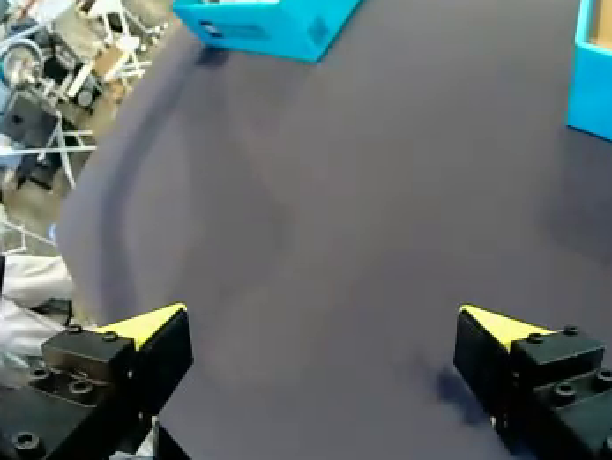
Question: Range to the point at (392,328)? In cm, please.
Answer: 40.0 cm.

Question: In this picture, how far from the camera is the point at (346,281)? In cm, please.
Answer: 44.3 cm.

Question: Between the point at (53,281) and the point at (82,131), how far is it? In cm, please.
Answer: 210.0 cm.

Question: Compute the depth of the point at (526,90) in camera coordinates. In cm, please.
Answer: 39.2 cm.

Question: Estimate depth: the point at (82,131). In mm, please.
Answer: 2734 mm.

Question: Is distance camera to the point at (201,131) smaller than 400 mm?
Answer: No.

